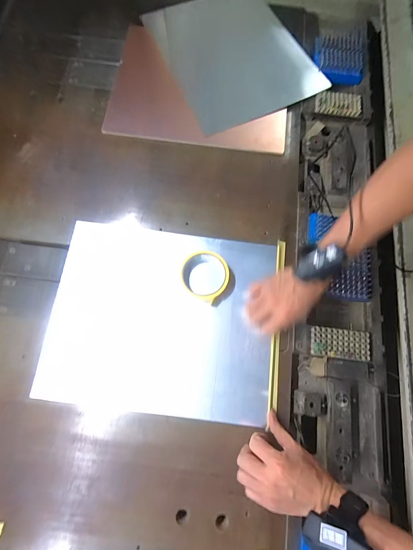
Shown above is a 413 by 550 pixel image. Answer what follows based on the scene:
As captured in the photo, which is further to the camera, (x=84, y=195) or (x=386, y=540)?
(x=84, y=195)

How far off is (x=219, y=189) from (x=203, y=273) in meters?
0.18

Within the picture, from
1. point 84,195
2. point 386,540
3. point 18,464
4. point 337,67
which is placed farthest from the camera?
point 337,67

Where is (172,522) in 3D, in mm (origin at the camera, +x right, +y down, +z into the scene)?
(-54, 391, 415)

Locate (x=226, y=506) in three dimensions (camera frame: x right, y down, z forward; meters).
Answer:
(0.033, 0.371, 0.423)

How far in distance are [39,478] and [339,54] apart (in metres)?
1.06

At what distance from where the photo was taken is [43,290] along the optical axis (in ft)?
1.62

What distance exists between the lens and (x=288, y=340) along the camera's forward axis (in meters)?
0.48

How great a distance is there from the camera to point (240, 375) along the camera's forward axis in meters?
0.47

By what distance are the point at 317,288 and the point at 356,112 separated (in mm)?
471

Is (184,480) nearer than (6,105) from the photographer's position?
Yes

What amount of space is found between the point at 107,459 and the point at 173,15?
3.536ft

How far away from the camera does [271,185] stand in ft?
1.82

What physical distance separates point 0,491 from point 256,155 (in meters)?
0.76

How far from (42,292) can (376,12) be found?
1126 millimetres

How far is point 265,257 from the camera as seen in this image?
1.687 ft

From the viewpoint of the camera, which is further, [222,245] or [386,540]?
[222,245]

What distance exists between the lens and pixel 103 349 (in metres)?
0.47

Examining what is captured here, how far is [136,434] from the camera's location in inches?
17.28

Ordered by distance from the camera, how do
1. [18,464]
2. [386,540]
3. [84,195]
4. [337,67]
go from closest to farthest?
1. [386,540]
2. [18,464]
3. [84,195]
4. [337,67]

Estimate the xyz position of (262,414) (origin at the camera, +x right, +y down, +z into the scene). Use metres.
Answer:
(0.095, 0.237, 0.446)

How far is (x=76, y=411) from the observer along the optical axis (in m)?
0.44

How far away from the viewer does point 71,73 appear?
2.043 ft
